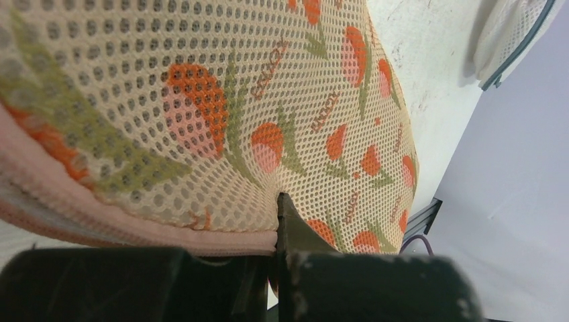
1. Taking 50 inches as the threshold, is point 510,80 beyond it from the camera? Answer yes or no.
no
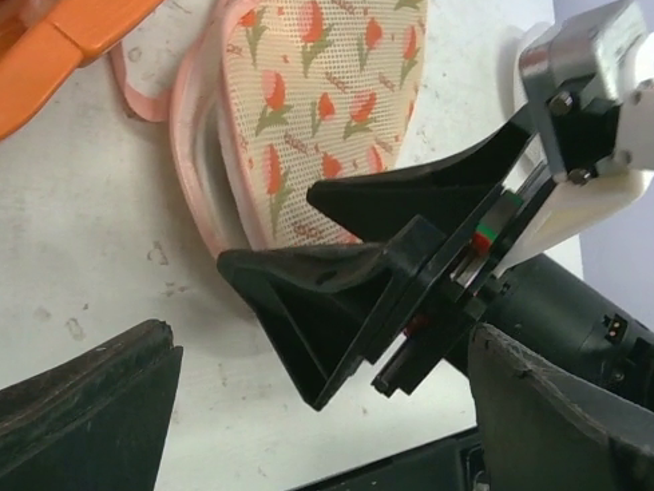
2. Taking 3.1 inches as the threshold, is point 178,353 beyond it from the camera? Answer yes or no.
yes
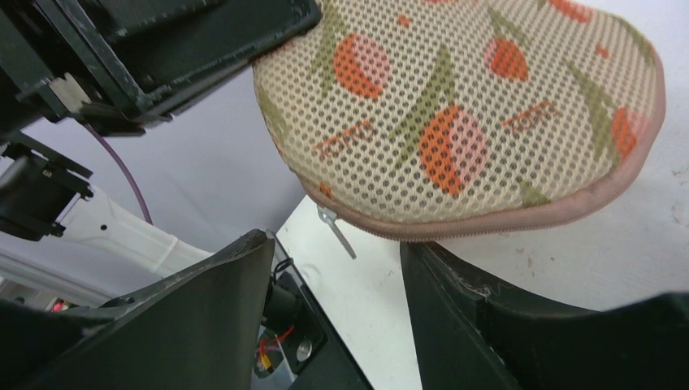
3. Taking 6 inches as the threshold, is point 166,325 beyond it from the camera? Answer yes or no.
no
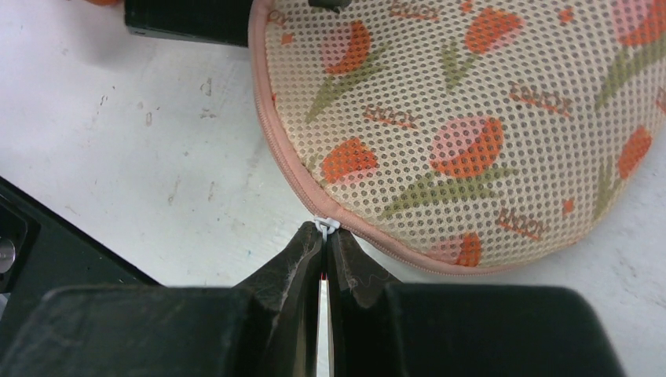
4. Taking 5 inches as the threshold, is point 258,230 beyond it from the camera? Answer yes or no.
yes
